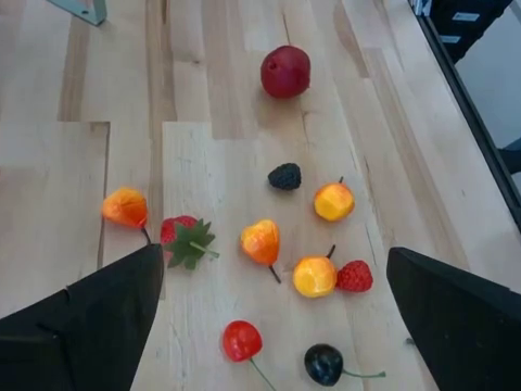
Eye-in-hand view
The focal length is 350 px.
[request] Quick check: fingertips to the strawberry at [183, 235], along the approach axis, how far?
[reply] about 11.7 cm
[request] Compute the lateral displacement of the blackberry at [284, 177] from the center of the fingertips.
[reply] right by 2.1 cm
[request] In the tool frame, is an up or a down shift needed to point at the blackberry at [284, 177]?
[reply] down
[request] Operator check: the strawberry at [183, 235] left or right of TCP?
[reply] left
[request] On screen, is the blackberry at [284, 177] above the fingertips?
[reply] yes
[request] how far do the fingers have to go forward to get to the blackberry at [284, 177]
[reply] about 17.8 cm
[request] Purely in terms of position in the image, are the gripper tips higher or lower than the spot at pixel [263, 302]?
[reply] higher
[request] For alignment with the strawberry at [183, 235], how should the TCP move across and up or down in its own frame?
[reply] left by 5.2 cm; down by 4.8 cm
